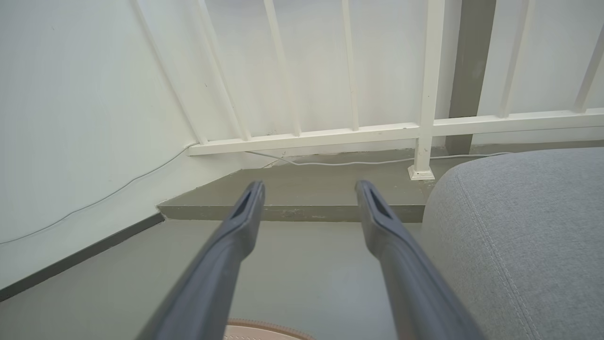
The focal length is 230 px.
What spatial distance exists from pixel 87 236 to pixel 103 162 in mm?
291

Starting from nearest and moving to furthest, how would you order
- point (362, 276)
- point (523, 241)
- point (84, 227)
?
point (523, 241)
point (362, 276)
point (84, 227)

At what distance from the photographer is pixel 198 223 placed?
864 mm

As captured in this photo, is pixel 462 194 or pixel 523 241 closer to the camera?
pixel 523 241

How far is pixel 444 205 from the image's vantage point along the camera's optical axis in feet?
1.176

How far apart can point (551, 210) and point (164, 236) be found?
100.3 cm

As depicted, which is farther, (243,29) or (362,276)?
(243,29)

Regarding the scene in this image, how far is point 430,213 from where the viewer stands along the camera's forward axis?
0.417 metres

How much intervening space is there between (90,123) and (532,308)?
40.21 inches

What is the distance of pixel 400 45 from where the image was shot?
0.742 m

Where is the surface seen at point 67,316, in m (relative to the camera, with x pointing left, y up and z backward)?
(0.682, -0.426, -0.622)

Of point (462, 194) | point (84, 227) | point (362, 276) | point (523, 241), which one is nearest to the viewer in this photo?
point (523, 241)

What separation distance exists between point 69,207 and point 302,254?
2.582ft

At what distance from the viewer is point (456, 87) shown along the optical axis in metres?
0.755

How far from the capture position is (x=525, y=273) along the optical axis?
0.215 meters

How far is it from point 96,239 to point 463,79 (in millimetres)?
1368

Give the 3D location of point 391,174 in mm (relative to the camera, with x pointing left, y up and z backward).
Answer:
(-296, -18, -769)

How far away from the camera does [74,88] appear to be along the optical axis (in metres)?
0.635

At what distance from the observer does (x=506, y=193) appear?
0.290m

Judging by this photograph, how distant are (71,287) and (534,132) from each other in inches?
63.49

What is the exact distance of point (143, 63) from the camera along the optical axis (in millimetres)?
703

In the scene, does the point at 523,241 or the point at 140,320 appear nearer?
the point at 523,241

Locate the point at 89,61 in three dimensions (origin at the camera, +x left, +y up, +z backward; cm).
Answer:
(61.1, 31.0, -63.3)
